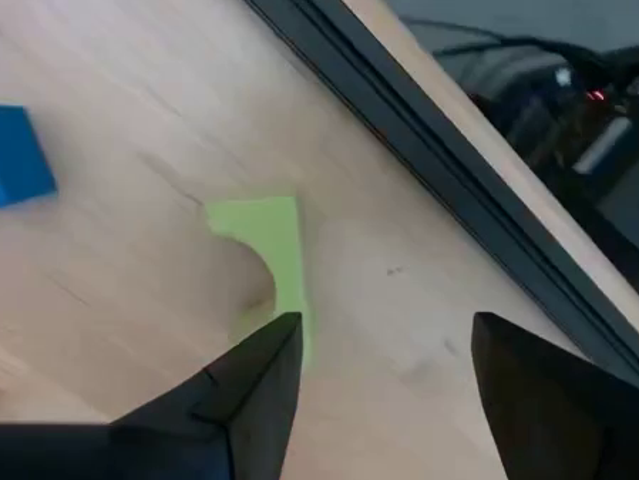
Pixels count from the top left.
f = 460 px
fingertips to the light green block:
57 millimetres
